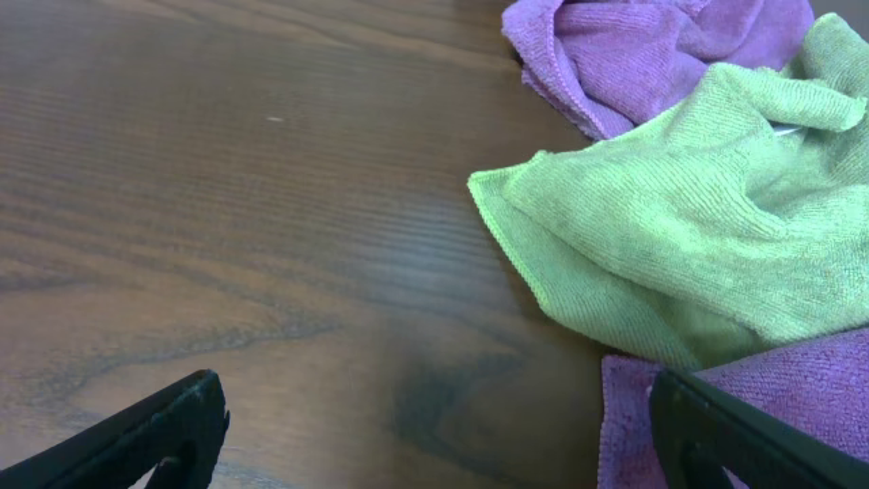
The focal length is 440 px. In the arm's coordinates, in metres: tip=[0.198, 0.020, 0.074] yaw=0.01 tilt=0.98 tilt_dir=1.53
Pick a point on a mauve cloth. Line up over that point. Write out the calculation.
Mauve cloth: pixel (801, 381)
Where the gripper would land: (412, 450)
Offset right in the image ≈ 0.132 m
Offset up in the image ≈ 0.020 m
Image right, in the arm's axes = (cos(yaw), sin(yaw)) = (cos(0.01), sin(0.01)) = (1.000, 0.010)
Image up, in the arm's axes = (-sin(yaw), cos(yaw)) = (-0.010, 1.000)
Move = offset right × image right + offset up × image up = 0.132 × (1.000, 0.010) + 0.020 × (-0.010, 1.000) = (0.132, 0.021) m
Goal = tip + move = (0.198, 0.020) + (0.132, 0.021) = (0.330, 0.041) m
Length of the move = √(0.132² + 0.021²) = 0.134 m
Already lined up (within 0.02 m)? 0.134 ≥ 0.02, so no
